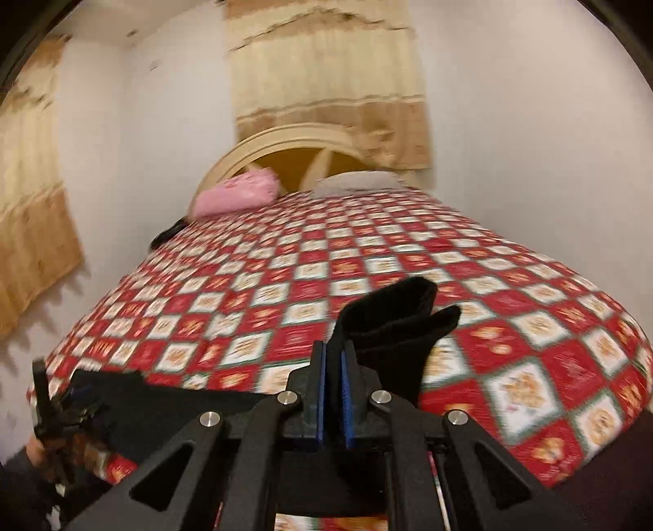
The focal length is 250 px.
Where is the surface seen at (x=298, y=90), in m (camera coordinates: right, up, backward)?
(-0.229, 1.430, -1.478)

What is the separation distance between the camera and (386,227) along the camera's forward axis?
0.883 metres

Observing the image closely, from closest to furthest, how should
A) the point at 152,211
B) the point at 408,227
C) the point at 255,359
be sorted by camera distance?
1. the point at 255,359
2. the point at 408,227
3. the point at 152,211

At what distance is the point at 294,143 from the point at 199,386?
5.790 ft

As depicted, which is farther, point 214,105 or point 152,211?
point 152,211

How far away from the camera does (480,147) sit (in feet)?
5.005

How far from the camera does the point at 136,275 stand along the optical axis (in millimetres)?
884

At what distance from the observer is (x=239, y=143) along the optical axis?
163.9 cm

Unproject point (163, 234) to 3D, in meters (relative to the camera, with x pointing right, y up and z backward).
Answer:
(-1.296, 0.363, -1.629)

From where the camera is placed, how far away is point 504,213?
1.438 m

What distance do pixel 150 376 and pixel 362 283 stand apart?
1.630 ft

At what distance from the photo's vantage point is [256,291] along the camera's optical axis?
0.597m

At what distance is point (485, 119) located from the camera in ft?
4.415

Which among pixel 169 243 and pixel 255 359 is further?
pixel 169 243

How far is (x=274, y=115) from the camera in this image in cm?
156.2

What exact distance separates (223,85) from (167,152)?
0.760 m

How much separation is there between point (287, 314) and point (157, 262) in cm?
89.3
